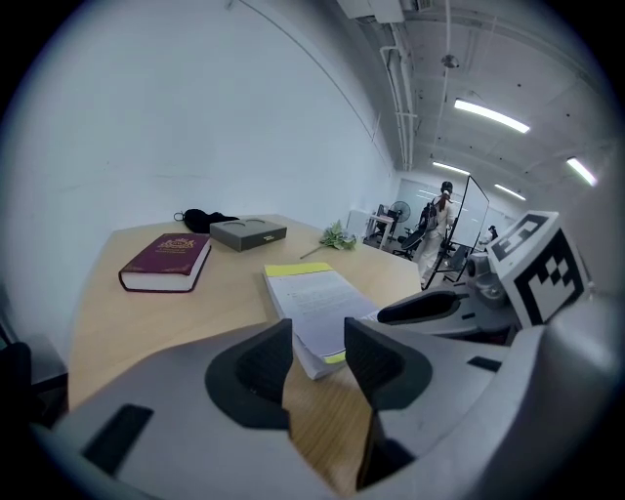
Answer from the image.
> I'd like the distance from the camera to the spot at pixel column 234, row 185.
777 millimetres
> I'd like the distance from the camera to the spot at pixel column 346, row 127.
1456 millimetres
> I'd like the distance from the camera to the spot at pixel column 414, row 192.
4390 millimetres
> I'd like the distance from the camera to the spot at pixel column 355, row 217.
2433 millimetres
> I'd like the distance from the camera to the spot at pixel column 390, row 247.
3736 millimetres
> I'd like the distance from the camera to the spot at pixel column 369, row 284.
392 millimetres
